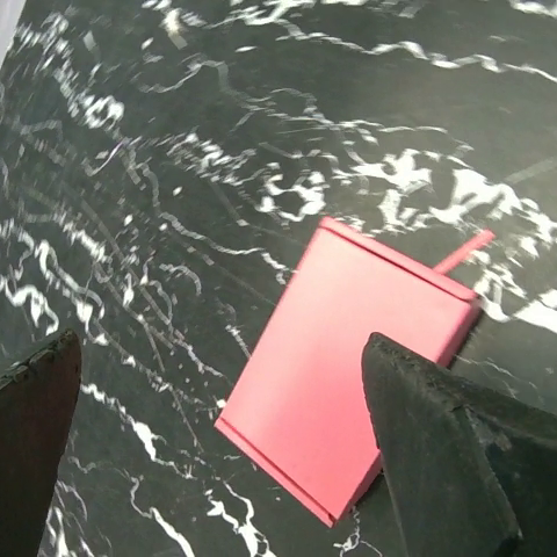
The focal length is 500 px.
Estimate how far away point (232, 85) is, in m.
0.328
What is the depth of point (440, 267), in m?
0.244
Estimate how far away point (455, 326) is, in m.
0.215
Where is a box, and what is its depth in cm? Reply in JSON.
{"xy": [361, 290], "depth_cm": 23.9}
